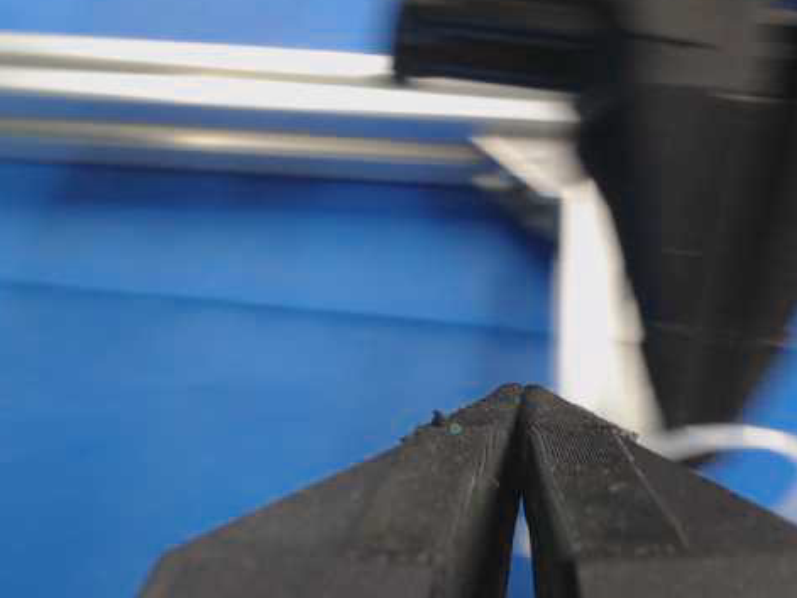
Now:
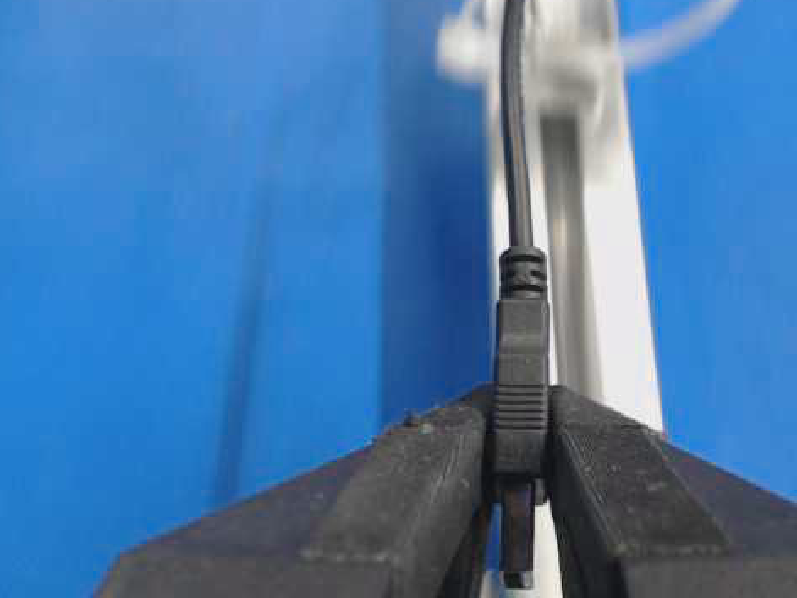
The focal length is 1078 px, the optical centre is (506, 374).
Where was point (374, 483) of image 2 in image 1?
on the gripper
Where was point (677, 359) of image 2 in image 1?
out of view
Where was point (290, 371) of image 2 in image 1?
out of view
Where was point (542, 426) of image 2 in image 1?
moved
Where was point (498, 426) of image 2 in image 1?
moved
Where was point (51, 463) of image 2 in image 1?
out of view
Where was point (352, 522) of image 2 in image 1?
on the gripper
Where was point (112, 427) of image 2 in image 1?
out of view
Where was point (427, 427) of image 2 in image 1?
on the gripper
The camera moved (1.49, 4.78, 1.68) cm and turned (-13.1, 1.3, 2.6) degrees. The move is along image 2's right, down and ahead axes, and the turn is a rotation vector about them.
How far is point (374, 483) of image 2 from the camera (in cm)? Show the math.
Match in image 1: it moves with the camera, so can't triangulate
Depth ≈ 9.8 cm
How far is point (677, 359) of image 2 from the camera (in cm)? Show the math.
Match in image 1: out of view, so can't triangulate
Depth ≈ 22.7 cm
